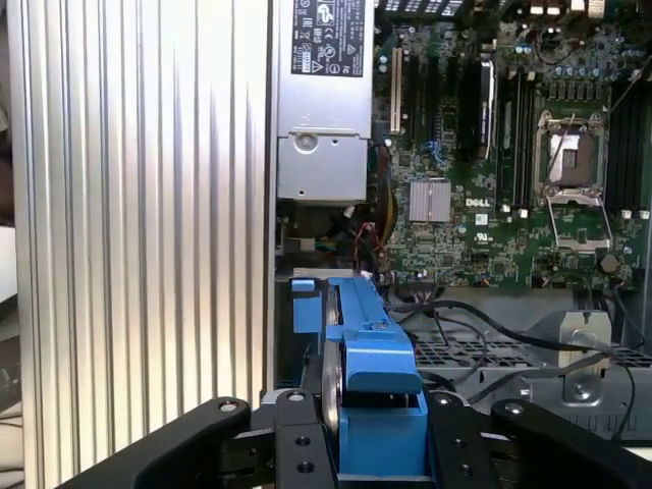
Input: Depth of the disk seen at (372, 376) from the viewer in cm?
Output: 9.2
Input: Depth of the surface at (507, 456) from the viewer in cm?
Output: 9.6
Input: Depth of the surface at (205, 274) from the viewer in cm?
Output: 28.5
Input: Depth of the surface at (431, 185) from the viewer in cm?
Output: 42.5
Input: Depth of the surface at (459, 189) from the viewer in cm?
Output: 43.3
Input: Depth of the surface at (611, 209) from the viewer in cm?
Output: 43.9
